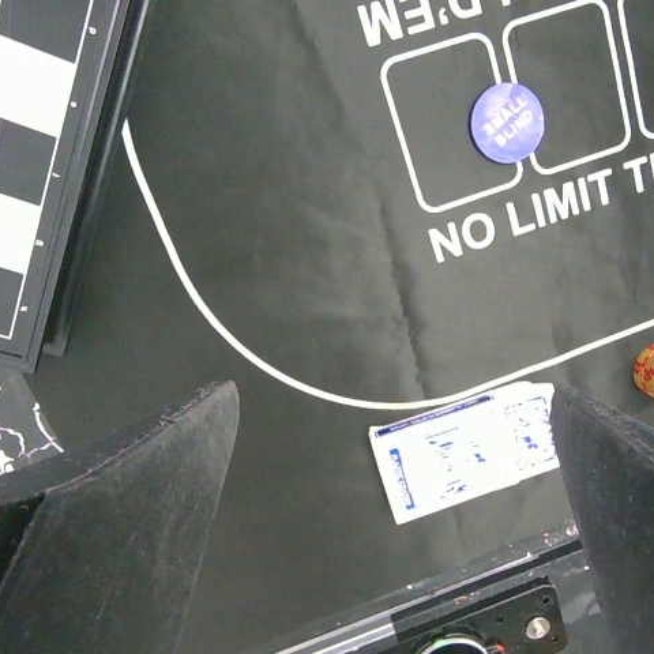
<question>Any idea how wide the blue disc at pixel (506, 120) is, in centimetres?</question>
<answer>Approx. 4.8 centimetres.</answer>
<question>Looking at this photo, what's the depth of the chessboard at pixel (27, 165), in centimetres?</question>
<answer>Approx. 26.1 centimetres.</answer>
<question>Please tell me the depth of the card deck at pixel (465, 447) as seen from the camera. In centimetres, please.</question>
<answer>Approx. 36.1 centimetres.</answer>
